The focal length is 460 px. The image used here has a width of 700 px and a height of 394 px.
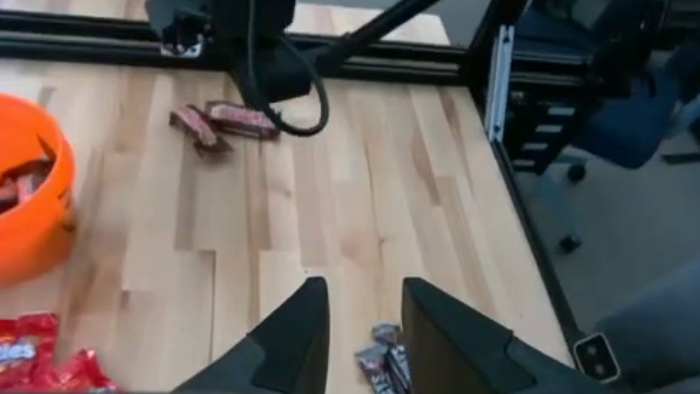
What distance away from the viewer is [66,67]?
0.577m

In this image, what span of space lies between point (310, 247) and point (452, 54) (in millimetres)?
407

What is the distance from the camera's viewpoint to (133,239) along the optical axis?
0.457m

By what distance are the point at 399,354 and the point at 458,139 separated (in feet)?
1.069

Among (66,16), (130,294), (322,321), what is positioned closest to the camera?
(322,321)

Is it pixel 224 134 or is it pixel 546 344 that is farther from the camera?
pixel 224 134

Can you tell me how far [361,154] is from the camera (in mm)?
590

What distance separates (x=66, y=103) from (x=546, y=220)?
1.618 meters

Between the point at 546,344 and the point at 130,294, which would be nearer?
the point at 130,294

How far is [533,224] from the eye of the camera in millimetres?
577

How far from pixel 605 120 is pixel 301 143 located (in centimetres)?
95.9

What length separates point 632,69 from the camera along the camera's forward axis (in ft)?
2.439

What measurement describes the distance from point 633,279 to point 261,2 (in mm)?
1759

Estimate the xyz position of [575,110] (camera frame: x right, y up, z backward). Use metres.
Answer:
(0.365, 0.140, -0.775)

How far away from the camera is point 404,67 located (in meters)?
0.689

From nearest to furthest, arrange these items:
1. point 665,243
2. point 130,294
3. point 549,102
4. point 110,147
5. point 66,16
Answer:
point 130,294
point 110,147
point 66,16
point 549,102
point 665,243

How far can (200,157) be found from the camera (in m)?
0.535

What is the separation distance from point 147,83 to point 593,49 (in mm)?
705

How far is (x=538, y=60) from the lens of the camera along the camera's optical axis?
2.469 feet

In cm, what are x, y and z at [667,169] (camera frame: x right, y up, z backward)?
(136.7, 11.8, -205.9)

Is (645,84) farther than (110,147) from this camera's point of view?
Yes

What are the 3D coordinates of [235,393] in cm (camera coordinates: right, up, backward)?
(-1.4, -2.4, -5.5)

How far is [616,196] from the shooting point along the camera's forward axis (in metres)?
1.887
